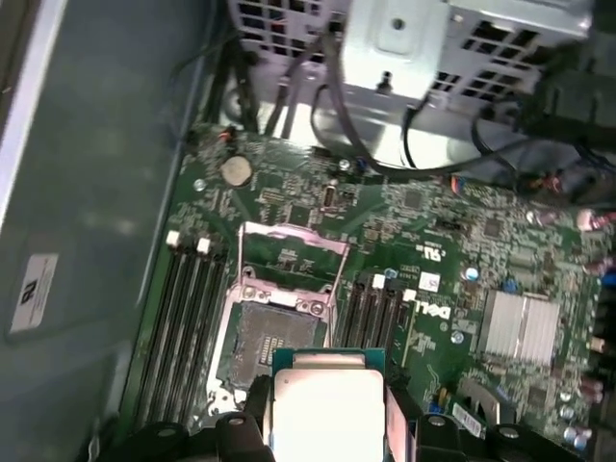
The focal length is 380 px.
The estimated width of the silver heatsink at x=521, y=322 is 4.8 cm.
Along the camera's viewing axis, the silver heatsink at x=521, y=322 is 25.0 cm out.
